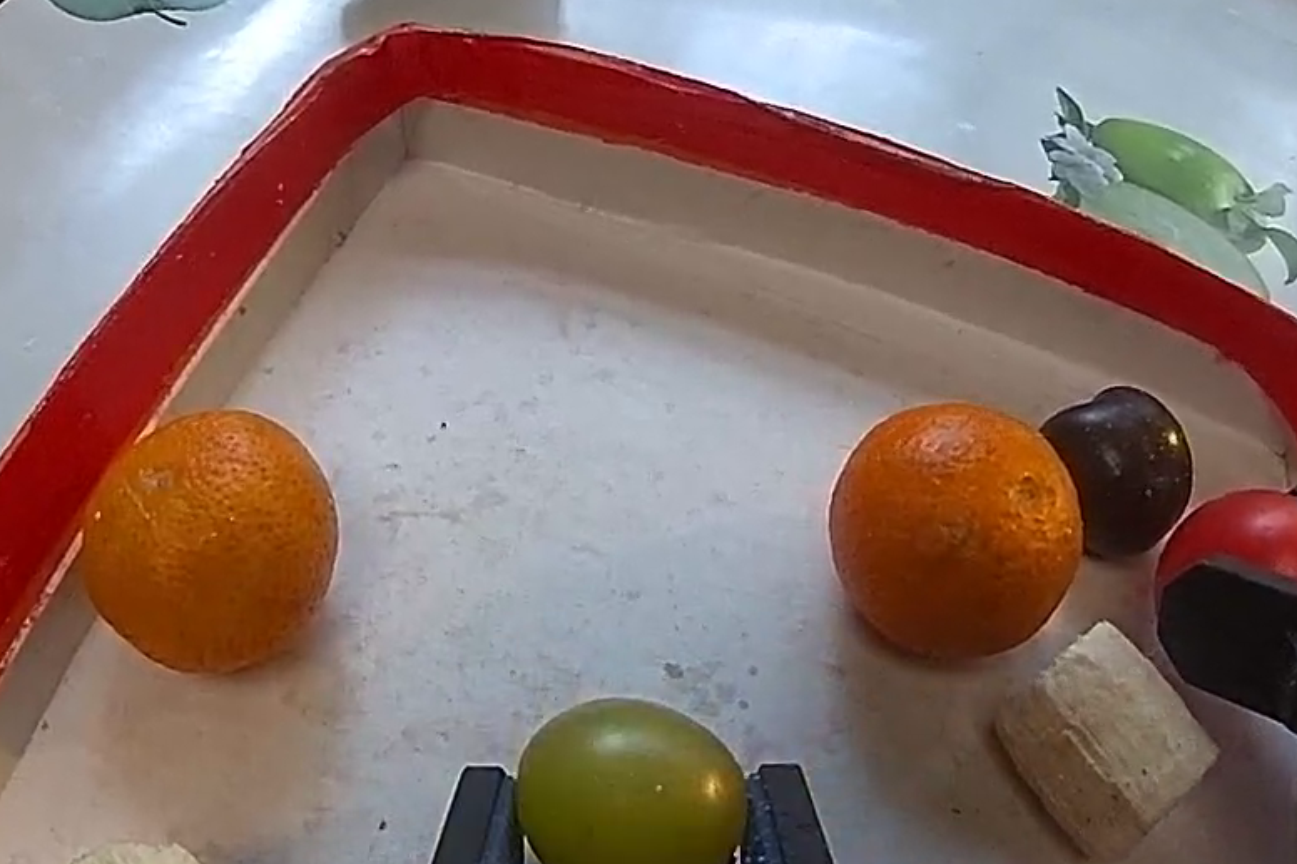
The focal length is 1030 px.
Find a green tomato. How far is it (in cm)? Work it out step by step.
Location: (632, 824)
Edges: (515, 799), (747, 815)
Span in the image = √((747 - 515)² + (815 - 799)²) = 233 px
Physical span ≈ 2.7 cm
Depth = focal length × physical span / span in the image = 1030 × 2.7 / 233 = 11.9 cm
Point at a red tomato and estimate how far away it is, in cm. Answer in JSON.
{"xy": [1264, 532], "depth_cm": 12.8}
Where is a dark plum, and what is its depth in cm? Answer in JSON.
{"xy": [1122, 468], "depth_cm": 14.8}
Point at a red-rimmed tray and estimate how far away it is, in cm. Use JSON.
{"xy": [44, 507], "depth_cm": 12.6}
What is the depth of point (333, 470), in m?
0.16
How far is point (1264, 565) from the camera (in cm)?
12.6
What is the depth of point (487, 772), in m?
0.12
